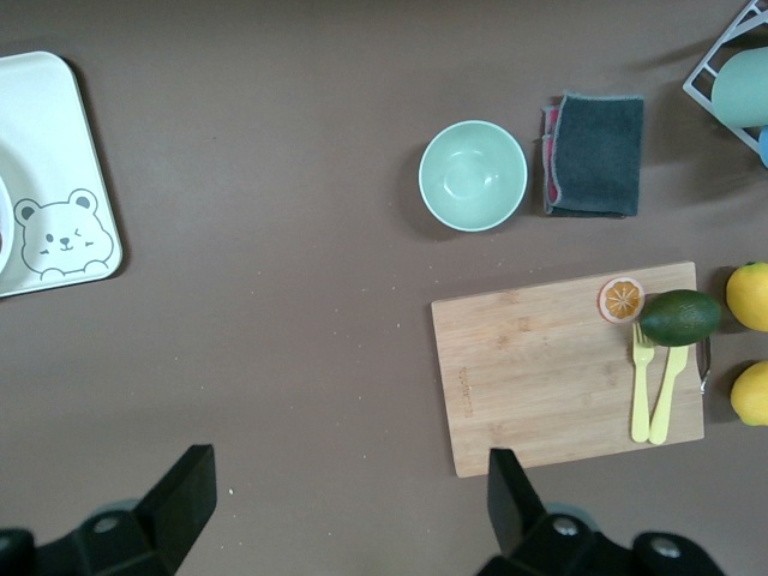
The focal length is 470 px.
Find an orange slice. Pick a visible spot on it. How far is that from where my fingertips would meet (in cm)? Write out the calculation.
Where the fingertips would meet: pixel (356, 459), depth ≈ 16.4 cm
Orange slice: pixel (622, 297), depth ≈ 56.8 cm
Forward = object depth - fingertip depth = 56.8 - 16.4 = 40.4 cm
Right of the fingertips ≈ 30.0 cm
Down from the fingertips ≈ -5.1 cm
Distance = √(forward² + right² + down²) = √(40.4² + 30.0² + (-5.1)²) = 50.6 cm
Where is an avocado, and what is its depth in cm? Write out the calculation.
Location: (681, 317)
Opposite edges: (679, 289), (679, 346)
Span in pixels = 346 - 289 = 57 px
Real span ≈ 6.5 cm
Depth = focal length · real span / span in pixels = 470 · 6.5 / 57 = 53.6 cm
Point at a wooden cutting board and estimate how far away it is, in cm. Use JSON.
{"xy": [537, 372], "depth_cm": 58.6}
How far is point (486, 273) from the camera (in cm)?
58.0
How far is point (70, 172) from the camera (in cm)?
55.5
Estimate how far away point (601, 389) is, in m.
0.590
